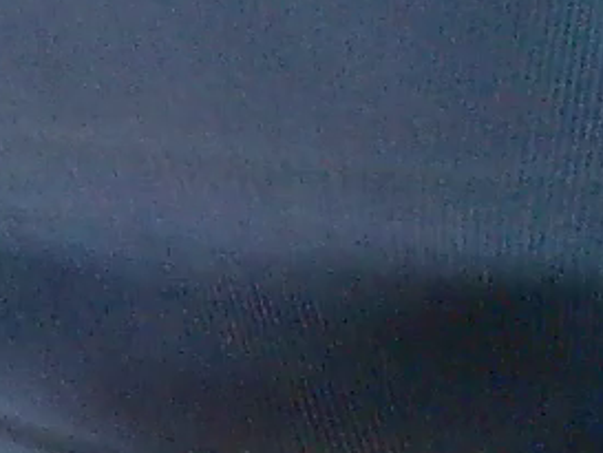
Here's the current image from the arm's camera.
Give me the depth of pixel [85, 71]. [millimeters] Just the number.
104

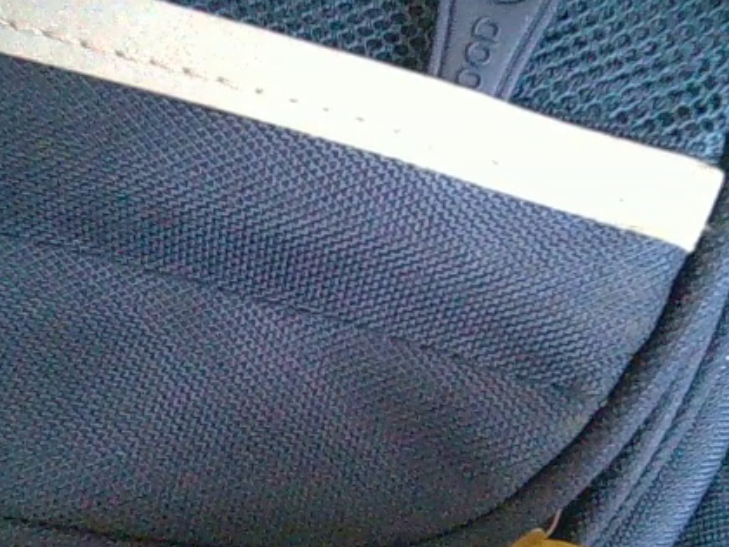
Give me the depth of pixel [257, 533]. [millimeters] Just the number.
92

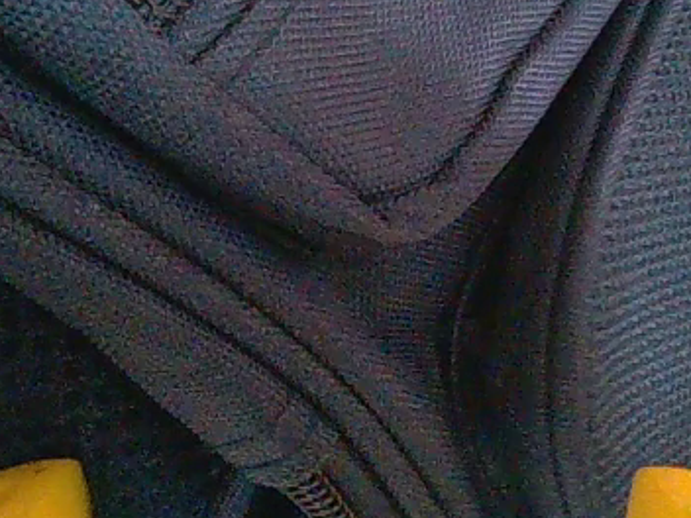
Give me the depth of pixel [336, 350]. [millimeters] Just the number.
92

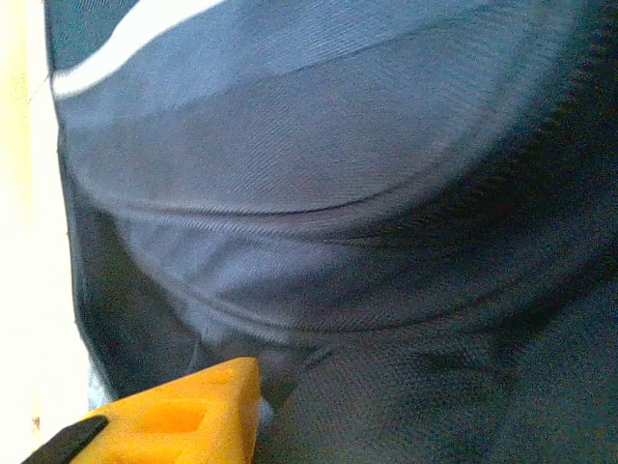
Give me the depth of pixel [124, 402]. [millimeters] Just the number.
69

